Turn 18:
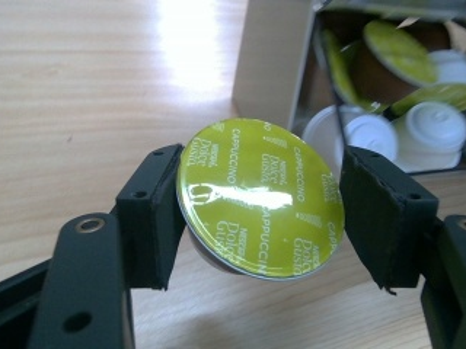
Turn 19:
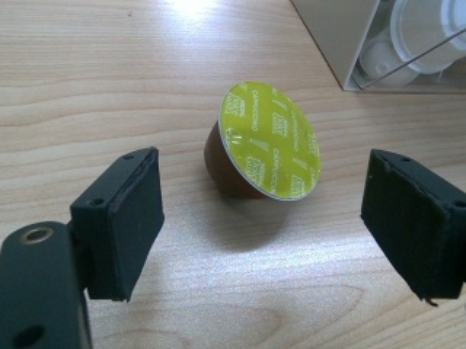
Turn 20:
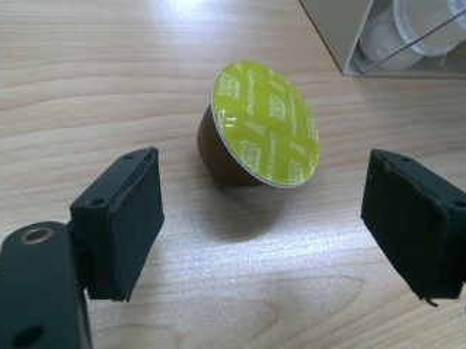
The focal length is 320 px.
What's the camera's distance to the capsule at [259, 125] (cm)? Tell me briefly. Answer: The capsule at [259, 125] is at a depth of 11.6 cm.
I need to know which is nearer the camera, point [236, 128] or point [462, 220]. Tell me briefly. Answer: Of point [236, 128] and point [462, 220], the shallower in depth is point [462, 220].
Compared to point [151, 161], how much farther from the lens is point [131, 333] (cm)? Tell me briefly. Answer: With point [151, 161] set to zero depth, point [131, 333] sits at 2.1 cm.
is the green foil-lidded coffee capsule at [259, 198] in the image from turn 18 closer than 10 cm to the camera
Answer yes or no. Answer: Yes.
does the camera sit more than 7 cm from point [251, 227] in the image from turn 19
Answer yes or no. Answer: Yes.
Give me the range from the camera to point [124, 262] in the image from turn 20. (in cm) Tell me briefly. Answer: The camera is separated from point [124, 262] in the image from turn 20 by 7.2 cm.
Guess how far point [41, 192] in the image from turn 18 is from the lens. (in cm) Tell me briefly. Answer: Point [41, 192] in the image from turn 18 appears at a camera distance of 20.4 cm.
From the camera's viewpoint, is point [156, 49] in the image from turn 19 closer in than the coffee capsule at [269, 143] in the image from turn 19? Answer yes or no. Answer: No.
